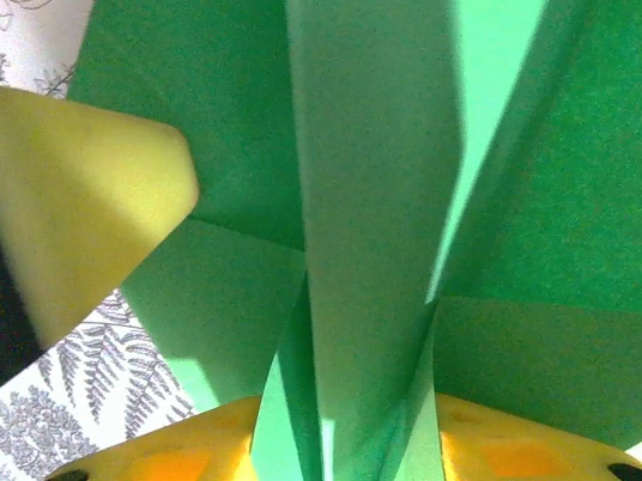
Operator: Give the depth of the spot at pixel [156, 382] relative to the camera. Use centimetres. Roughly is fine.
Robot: 16 cm
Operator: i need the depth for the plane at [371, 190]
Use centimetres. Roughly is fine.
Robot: 7 cm
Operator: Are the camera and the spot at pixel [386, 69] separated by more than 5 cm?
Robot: Yes
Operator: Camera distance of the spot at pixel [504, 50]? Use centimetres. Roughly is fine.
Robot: 7 cm
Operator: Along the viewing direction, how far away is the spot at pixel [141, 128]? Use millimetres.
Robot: 77 mm
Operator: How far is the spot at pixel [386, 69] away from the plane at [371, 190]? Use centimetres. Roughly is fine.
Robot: 2 cm
